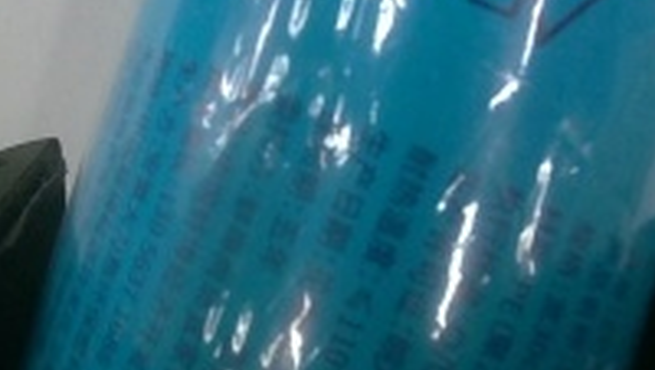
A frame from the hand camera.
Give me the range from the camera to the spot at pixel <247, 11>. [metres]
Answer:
approx. 0.051 metres
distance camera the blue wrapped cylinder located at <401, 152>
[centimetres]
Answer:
approx. 5.1 centimetres
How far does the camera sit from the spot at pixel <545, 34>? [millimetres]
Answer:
approx. 52 millimetres
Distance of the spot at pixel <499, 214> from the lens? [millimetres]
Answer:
approx. 53 millimetres
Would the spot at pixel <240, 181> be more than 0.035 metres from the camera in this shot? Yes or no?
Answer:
yes
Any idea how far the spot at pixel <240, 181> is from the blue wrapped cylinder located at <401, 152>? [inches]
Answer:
approx. 0.5 inches
